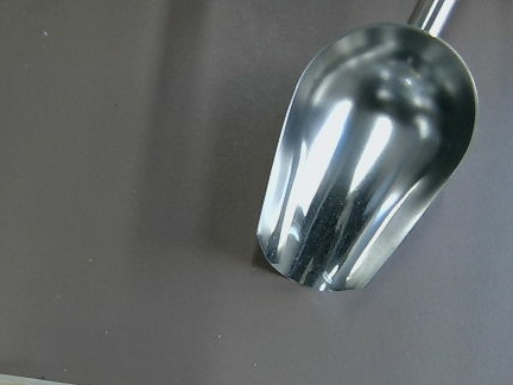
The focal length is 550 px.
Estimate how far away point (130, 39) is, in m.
0.345
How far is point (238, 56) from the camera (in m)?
0.341
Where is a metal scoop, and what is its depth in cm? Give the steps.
Location: (377, 131)
Endpoints: (292, 97), (463, 154)
Apparent span = sqrt((463 - 292)**2 + (154 - 97)**2) = 180 px
Real span ~ 9.7 cm
Depth = focal length * real span / apparent span = 550 * 9.7 / 180 = 29.6 cm
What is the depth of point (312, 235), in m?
0.314
